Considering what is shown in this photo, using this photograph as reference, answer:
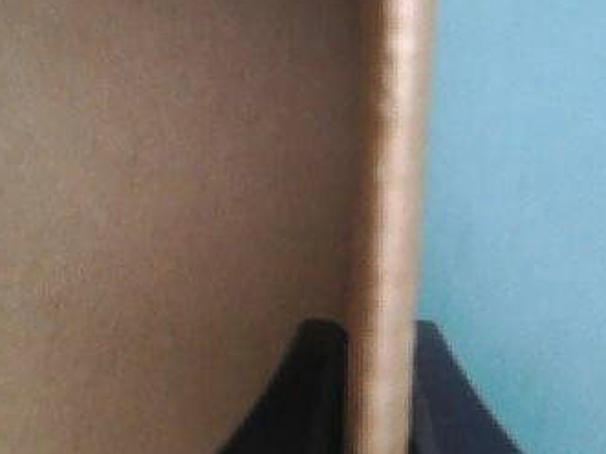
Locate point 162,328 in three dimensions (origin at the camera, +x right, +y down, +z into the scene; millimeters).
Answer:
(-27, 20, 182)

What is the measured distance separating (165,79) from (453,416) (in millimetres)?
102

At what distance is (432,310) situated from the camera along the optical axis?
7.52 inches

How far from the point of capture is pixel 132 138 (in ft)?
0.58

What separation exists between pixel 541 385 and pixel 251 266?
0.07 metres

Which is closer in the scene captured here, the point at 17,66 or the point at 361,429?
the point at 361,429

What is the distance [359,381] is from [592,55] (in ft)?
0.43

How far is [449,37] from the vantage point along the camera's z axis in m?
0.20

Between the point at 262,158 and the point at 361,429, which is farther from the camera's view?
the point at 262,158

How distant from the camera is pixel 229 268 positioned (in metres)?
0.18

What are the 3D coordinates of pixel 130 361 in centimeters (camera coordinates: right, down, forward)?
(-3.4, 2.6, 18.3)

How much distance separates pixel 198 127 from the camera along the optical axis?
6.89 inches

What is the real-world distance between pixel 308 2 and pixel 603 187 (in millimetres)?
76

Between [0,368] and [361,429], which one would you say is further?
[0,368]

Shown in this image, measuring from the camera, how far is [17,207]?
180mm

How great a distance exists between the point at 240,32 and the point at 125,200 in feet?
0.13

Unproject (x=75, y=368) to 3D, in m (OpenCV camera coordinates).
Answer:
(-0.044, 0.027, 0.184)

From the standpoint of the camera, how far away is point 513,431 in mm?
188

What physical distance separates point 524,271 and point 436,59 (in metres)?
0.05

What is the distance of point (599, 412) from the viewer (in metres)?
0.19

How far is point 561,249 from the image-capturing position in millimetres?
191
